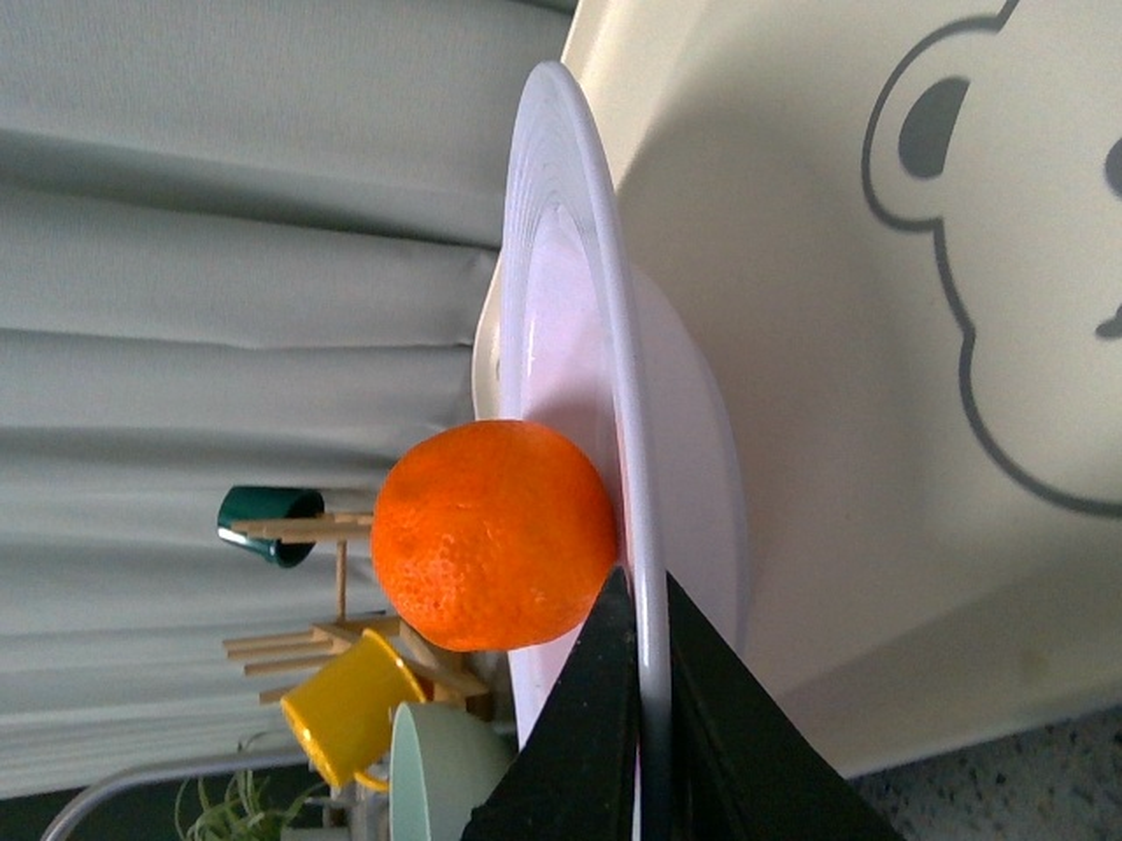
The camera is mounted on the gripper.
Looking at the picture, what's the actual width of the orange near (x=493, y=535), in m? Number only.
0.055
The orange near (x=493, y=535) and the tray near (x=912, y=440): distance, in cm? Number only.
8.1
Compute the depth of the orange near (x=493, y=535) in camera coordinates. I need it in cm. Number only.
14.5
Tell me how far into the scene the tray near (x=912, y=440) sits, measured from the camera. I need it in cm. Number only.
11.7
